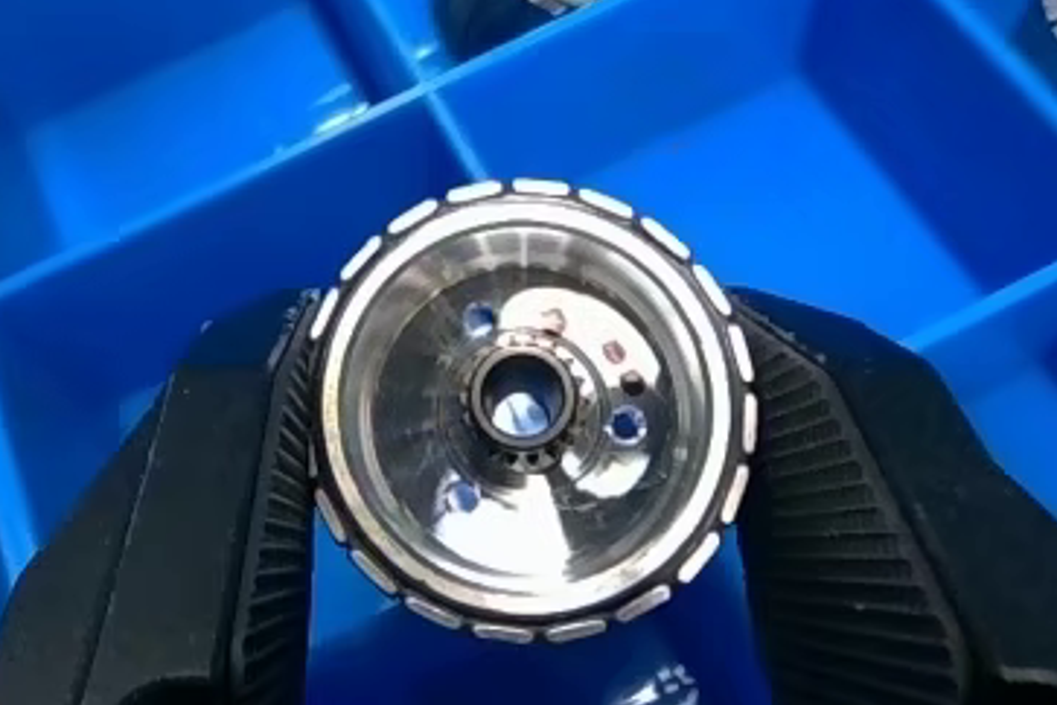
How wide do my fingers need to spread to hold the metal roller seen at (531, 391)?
34mm

